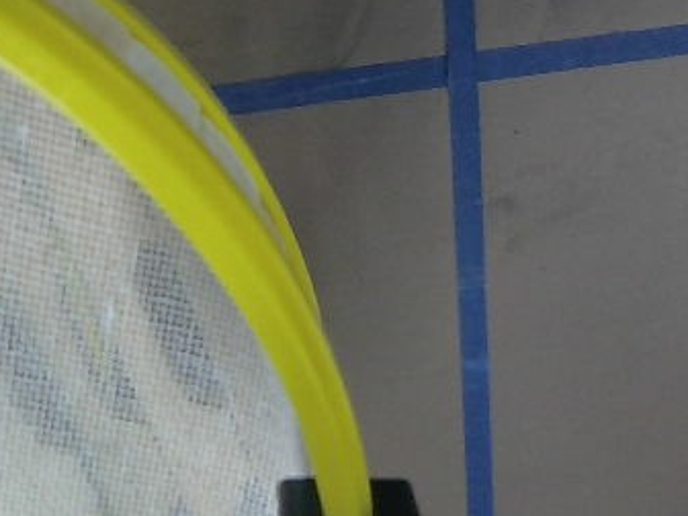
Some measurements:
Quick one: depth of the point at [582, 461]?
Roughly 14.1 inches.
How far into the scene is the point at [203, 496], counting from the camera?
Roughly 7.4 inches from the viewpoint.
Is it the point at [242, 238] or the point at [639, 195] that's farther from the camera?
The point at [639, 195], it's more distant.
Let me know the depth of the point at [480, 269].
Depth: 12.6 inches.
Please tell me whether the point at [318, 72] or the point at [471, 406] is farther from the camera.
It's the point at [471, 406].
